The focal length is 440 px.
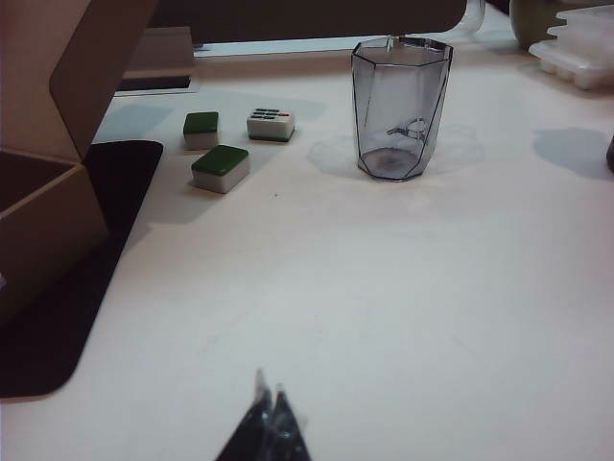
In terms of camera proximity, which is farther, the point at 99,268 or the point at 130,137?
the point at 130,137

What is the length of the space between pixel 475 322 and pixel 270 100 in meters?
0.38

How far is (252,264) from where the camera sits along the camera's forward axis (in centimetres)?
30.0

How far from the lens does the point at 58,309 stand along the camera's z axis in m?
0.27

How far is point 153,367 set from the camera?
0.24 m

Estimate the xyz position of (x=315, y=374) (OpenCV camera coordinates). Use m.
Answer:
(0.001, 0.077, 0.231)

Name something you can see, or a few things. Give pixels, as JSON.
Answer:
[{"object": "glass", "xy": [398, 107]}]

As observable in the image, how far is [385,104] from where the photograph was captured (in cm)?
34.0

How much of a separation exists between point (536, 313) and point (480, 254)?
5.7 centimetres

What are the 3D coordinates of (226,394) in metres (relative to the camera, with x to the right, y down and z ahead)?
(-0.044, 0.084, 0.223)

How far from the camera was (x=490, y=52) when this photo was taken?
2.210 ft

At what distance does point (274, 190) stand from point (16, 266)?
19.2 centimetres

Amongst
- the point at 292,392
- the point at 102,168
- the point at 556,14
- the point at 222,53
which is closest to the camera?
the point at 292,392

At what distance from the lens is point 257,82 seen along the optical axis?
1.931 feet

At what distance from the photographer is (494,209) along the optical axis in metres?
0.35

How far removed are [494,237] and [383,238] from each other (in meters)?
0.08

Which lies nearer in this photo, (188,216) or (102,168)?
(188,216)

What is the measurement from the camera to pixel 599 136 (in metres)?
0.44
